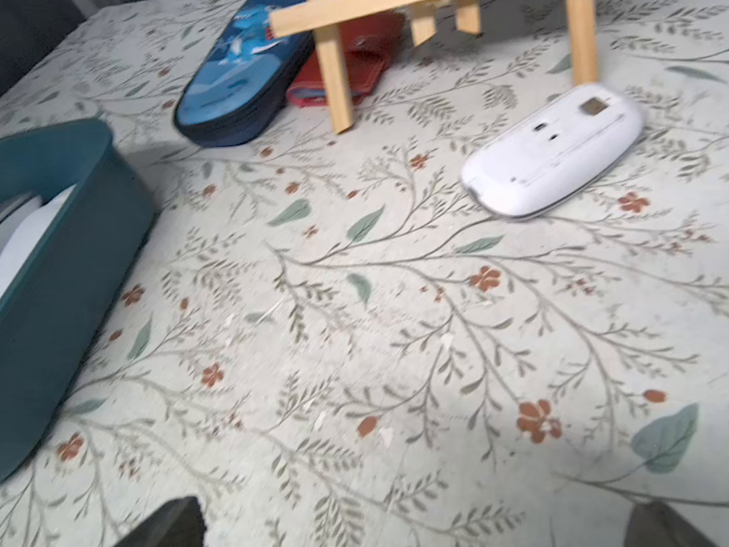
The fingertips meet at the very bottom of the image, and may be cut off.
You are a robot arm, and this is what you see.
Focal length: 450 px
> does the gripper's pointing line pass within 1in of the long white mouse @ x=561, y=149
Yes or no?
no
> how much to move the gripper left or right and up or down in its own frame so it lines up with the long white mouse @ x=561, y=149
right 3.0in, then up 1.2in
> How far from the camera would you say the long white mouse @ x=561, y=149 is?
about 9.9in
